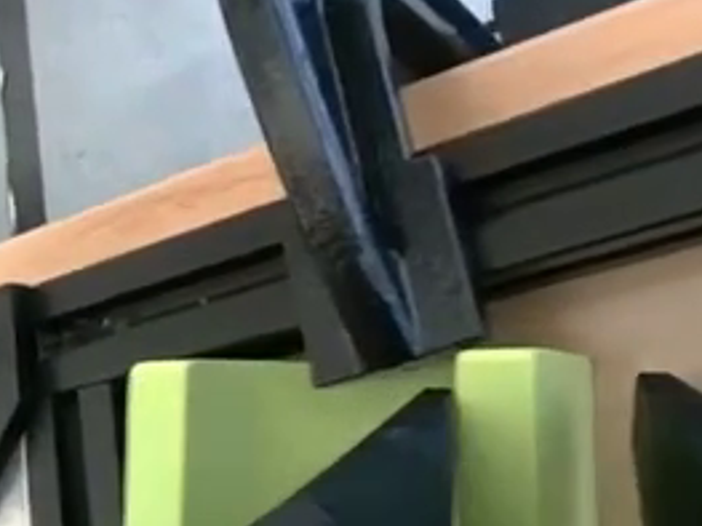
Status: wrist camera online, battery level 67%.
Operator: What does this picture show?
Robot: A tilted close-up shows a light green blocky object below a black bracket-like part at a wood-coloured edge, with dark pointed shapes in the foreground.
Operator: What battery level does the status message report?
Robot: 67%
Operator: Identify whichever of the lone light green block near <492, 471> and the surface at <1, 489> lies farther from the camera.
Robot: The surface at <1, 489>.
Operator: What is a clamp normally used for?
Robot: It is used to hold things firmly in place.
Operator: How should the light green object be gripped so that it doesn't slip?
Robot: Grip it firmly and evenly on opposite flat sides.
